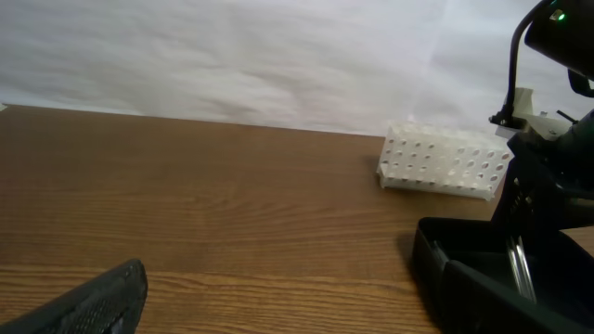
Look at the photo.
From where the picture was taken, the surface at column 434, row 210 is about 438 millimetres away.
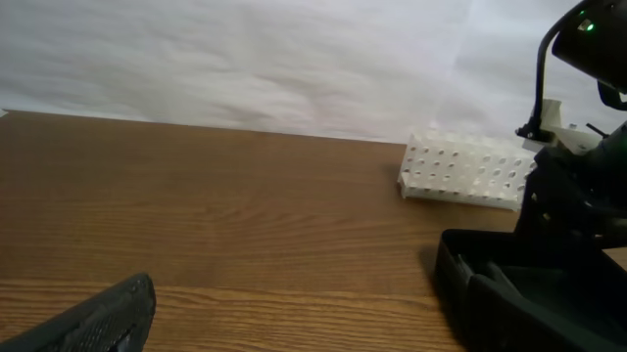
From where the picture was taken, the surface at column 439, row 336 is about 279 millimetres away.
